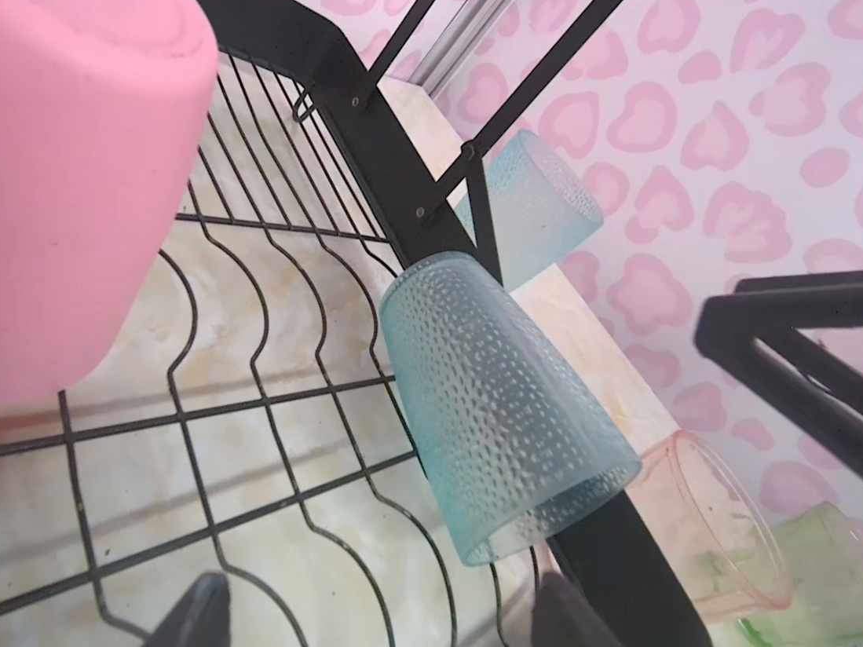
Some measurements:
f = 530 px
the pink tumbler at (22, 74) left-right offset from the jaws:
Left: 6 centimetres
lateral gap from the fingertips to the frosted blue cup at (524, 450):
Right: 6 centimetres
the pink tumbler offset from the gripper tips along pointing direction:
4 centimetres
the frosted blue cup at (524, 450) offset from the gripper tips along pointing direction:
9 centimetres
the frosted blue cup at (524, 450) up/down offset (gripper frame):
Down: 4 centimetres
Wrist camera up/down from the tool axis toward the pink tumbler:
Up
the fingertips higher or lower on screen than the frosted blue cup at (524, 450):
Lower
